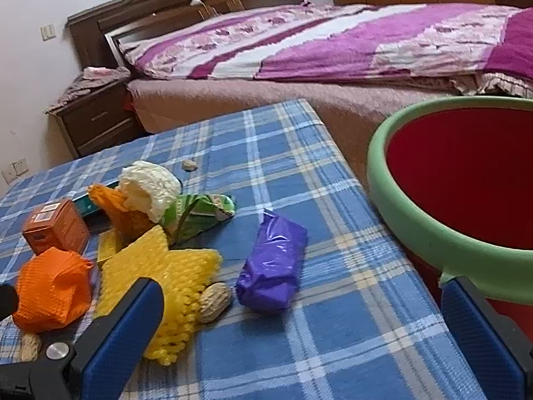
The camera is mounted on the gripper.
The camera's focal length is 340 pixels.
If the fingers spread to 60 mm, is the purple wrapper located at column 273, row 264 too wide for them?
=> no
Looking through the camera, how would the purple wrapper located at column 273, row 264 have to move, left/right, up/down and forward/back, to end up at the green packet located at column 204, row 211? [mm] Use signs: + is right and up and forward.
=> [-58, 25, 61]
